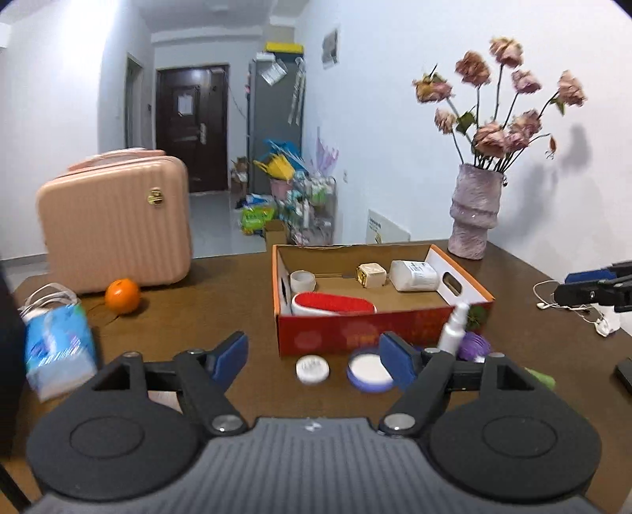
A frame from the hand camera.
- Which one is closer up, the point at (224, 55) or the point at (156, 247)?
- The point at (156, 247), I think.
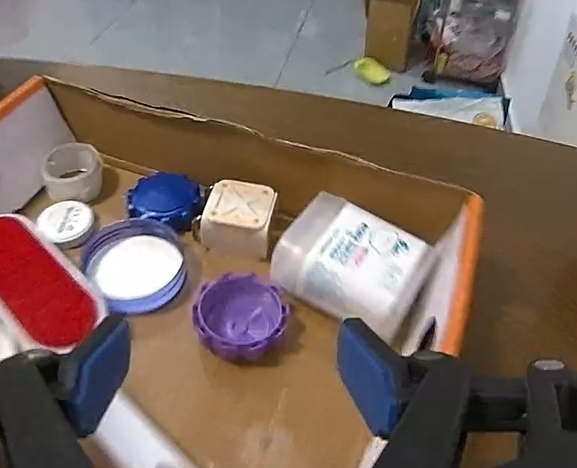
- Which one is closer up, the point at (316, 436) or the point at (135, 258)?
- The point at (316, 436), I think.
